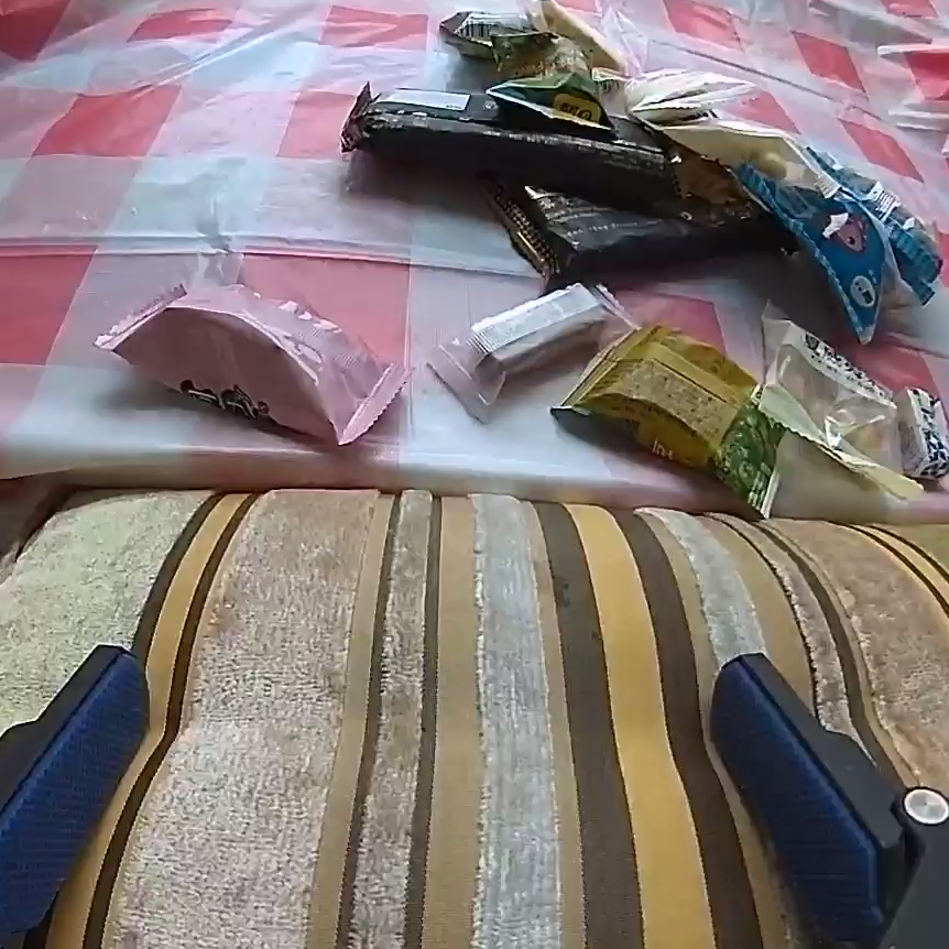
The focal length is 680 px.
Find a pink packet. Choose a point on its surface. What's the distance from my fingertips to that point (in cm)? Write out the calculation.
Where the fingertips would meet: pixel (425, 640), depth ≈ 13.1 cm
Pink packet: pixel (253, 367), depth ≈ 17.3 cm
Ahead = object depth - fingertip depth = 17.3 - 13.1 = 4.2 cm
Right of the fingertips ≈ -4.5 cm
Down from the fingertips ≈ -6.0 cm
Distance = sqrt(ahead^2 + right^2 + down^2) = sqrt(4.2^2 + (-4.5)^2 + (-6.0)^2) = 8.6 cm
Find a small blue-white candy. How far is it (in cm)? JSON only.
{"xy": [925, 434], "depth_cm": 19.6}
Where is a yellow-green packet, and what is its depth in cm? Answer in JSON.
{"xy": [672, 395], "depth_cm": 18.3}
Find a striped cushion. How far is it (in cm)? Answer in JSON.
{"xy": [493, 746], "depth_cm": 10.3}
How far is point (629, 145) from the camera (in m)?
0.226
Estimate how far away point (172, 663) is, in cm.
11.6
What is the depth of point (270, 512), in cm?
15.2
